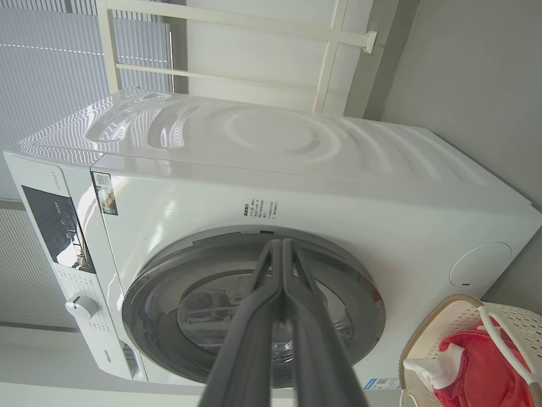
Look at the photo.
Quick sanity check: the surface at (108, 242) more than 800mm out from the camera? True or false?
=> False
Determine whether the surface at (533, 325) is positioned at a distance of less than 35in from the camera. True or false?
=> True
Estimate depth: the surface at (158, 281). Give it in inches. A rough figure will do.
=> 16
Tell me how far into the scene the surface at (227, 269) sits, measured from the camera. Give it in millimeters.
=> 428
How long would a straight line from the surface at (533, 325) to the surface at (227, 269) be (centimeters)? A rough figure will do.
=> 45
